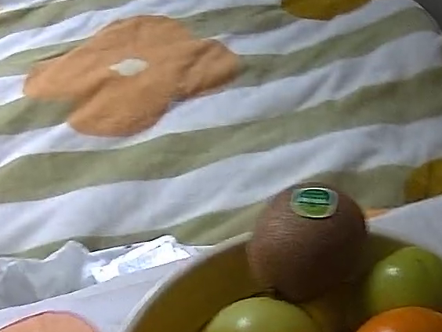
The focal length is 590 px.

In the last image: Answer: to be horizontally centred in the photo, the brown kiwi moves left.
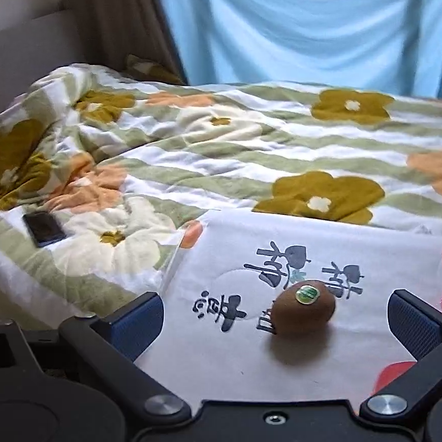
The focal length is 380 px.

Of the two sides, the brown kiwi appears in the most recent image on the right.
